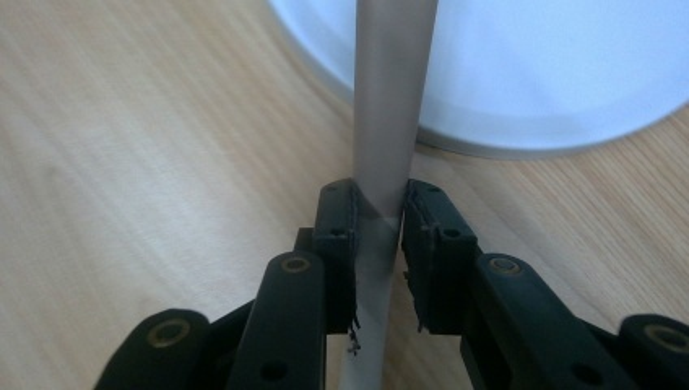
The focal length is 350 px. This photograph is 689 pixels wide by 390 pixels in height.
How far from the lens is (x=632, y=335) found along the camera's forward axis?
0.184 ft

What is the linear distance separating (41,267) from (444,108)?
0.498 ft

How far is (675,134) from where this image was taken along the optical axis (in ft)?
0.458

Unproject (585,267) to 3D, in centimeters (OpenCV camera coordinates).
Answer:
(9.0, 2.7, 13.1)

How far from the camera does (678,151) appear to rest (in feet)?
0.454

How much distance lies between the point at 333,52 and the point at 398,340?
0.104 m

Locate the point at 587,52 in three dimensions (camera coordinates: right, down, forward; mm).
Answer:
(92, -53, 132)

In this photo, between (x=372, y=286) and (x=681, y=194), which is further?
(x=681, y=194)

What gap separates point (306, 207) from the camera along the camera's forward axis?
0.129 meters

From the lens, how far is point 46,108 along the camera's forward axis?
129mm

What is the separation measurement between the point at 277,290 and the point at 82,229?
0.100 m

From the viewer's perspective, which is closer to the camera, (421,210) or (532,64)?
(421,210)

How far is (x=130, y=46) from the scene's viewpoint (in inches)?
5.27

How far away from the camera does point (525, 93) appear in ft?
0.423

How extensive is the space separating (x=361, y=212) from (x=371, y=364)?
1.72 inches

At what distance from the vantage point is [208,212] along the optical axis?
127 mm
